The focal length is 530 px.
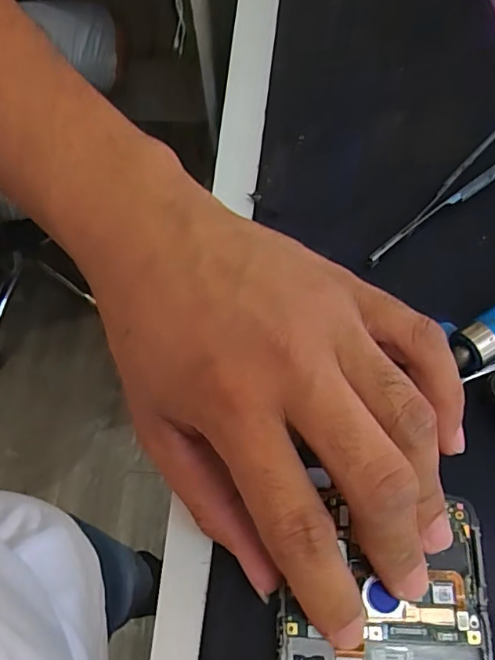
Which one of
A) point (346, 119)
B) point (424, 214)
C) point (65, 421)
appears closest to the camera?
point (424, 214)

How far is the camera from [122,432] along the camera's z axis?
126.5 centimetres

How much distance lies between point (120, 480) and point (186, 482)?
112.2 centimetres

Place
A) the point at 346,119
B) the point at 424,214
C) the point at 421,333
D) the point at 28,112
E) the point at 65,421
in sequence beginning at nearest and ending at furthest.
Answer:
the point at 421,333 < the point at 28,112 < the point at 424,214 < the point at 346,119 < the point at 65,421

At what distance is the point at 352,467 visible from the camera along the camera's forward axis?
140 millimetres

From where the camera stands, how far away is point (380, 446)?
0.468ft

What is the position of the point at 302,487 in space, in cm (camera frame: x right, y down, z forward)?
(1.6, 4.5, 14.7)

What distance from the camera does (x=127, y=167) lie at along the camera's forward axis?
0.661 feet

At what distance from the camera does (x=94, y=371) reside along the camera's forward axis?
1316 millimetres

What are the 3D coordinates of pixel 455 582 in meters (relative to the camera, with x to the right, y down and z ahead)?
(0.071, 0.087, 0.175)

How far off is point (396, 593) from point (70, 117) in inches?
7.97

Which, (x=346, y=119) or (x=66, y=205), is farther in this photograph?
(x=346, y=119)

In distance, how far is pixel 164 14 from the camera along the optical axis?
109.6cm

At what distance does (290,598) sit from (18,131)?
0.626 feet

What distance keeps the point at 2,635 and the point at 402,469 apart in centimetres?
21.7

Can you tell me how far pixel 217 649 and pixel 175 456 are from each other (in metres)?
0.069

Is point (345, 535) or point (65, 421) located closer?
point (345, 535)

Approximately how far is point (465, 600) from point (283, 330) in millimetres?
112

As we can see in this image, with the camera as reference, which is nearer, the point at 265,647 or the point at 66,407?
the point at 265,647

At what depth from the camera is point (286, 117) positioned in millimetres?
277

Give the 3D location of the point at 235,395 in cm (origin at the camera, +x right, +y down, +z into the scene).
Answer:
(-0.3, 1.9, 15.0)

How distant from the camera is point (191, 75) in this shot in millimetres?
1204

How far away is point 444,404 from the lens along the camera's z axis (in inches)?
6.83
